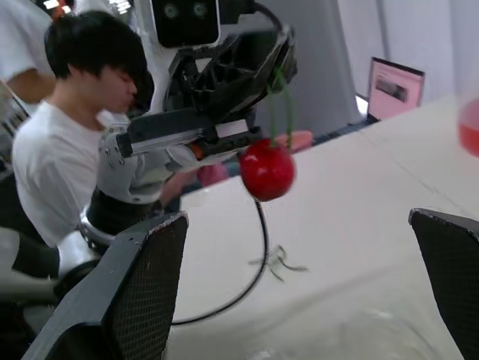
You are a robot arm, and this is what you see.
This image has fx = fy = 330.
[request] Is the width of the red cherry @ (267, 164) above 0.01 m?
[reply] Yes.
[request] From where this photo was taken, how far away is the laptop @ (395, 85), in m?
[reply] Approximately 0.966 m.
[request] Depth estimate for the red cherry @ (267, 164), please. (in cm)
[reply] That's 14.5 cm.
